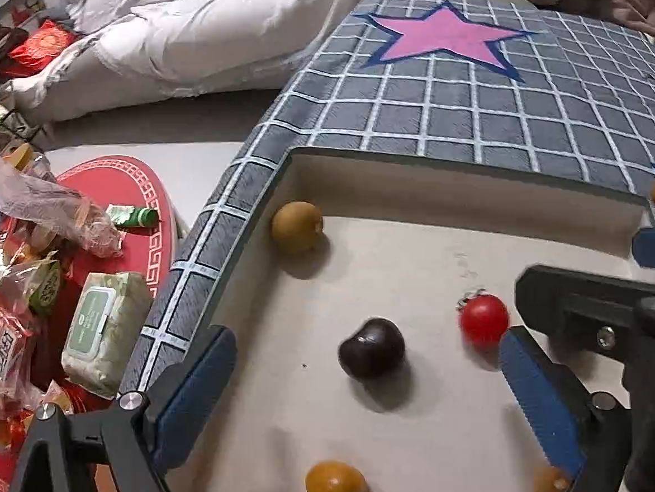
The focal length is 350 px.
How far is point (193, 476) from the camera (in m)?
0.111
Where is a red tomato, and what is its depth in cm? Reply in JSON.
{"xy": [484, 320], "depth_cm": 13.5}
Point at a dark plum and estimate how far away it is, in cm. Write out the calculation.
Position in the image: (371, 348)
Endpoints: (348, 375), (399, 330)
Apparent size = sqrt((399 - 348)**2 + (375 - 330)**2) = 68 px
True size ~ 2.7 cm
Distance from the camera = focal length * true size / apparent size = 350 * 2.7 / 68 = 13.9 cm
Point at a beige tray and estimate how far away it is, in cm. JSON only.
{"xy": [476, 197], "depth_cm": 17.8}
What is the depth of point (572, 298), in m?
0.078
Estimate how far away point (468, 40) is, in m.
0.339
